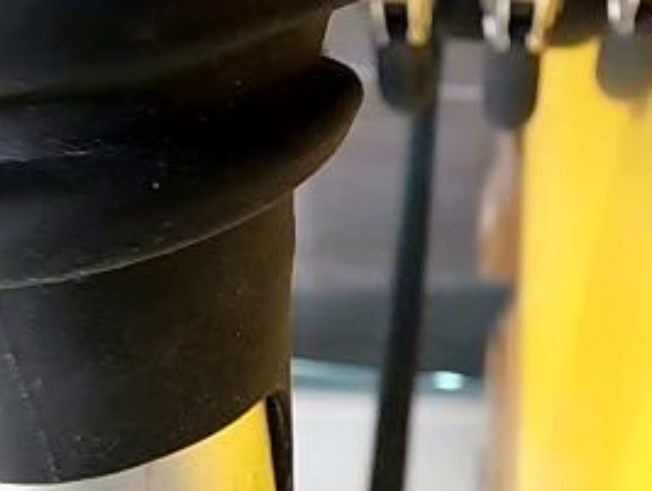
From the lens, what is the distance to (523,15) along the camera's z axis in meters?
0.139

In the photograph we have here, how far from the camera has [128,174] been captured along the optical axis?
0.063 metres

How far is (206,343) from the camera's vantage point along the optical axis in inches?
3.14

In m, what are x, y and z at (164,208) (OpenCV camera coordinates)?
(-0.014, -0.003, 0.065)

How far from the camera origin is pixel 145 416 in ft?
0.270

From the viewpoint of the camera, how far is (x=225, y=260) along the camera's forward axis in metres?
0.076

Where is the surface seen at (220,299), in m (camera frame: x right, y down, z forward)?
(-0.010, 0.005, 0.078)

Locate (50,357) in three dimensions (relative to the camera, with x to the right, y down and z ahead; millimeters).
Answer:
(-27, 11, 77)

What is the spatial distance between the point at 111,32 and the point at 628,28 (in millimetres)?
119

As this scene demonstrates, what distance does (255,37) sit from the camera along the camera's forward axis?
0.061 metres

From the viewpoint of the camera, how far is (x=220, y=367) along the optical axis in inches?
3.23

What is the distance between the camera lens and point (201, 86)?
0.206 feet

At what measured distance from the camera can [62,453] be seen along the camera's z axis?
0.275 feet
